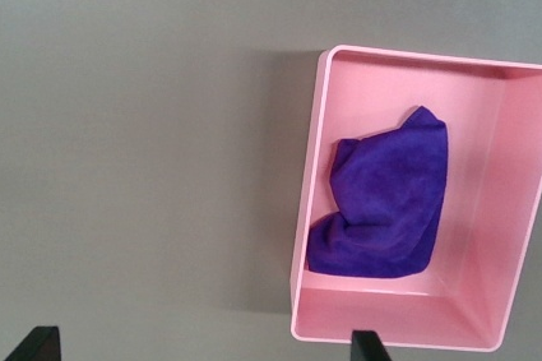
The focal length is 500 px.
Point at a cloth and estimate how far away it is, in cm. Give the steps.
Position in the image: (388, 176)
Endpoints: (365, 275), (391, 130)
Size in the image = √((391 − 365)² + (275 − 130)²) = 147 px
Physical size ≈ 18.5 cm
Depth = focal length × physical size / size in the image = 500 × 18.5 / 147 = 62.9 cm
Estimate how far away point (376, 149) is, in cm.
56.8
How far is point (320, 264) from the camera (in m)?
0.617
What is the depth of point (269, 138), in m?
0.587
